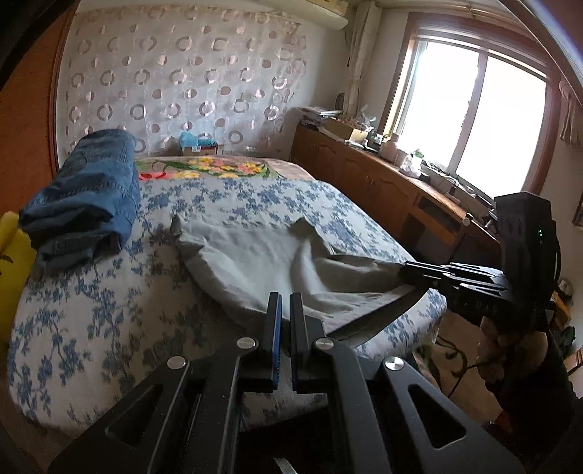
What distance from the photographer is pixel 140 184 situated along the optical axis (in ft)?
1.315

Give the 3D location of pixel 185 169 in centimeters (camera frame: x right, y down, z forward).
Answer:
(-53.6, -41.0, 108.5)

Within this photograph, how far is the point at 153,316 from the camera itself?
20.1 centimetres

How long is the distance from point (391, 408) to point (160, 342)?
0.207 meters

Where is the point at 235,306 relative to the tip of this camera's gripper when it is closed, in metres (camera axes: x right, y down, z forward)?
(-0.041, 0.016, 0.049)

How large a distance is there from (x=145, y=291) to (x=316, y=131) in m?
2.104

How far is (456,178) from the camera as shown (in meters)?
1.310

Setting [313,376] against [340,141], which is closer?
[313,376]

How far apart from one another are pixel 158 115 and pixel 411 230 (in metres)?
2.231

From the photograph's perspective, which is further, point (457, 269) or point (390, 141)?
point (390, 141)

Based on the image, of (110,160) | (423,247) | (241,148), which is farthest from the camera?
(241,148)

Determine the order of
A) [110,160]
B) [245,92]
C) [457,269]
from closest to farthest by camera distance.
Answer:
[457,269]
[110,160]
[245,92]

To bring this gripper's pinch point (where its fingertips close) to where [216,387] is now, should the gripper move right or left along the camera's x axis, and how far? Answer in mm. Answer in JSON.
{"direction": "left", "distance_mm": 19}

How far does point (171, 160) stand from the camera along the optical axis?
1.149 metres

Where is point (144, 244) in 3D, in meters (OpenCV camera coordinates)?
(-0.199, -0.002, 0.276)

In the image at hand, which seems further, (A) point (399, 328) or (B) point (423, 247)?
(B) point (423, 247)

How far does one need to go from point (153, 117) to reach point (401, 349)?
2.167 meters

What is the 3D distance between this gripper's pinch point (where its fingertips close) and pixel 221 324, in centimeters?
12.1

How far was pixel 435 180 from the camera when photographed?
1.360 m

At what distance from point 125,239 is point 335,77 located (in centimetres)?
254.6

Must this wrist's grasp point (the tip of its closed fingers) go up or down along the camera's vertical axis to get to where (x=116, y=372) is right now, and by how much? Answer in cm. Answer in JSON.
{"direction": "down", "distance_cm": 8.1}

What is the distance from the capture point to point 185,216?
35.0 cm

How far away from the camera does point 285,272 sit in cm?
25.6

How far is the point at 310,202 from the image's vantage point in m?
0.502

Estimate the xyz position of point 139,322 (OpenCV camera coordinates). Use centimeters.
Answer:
(-15.0, 7.9, 18.8)

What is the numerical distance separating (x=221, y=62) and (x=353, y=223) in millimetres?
1939

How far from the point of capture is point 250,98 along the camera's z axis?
1.763 meters
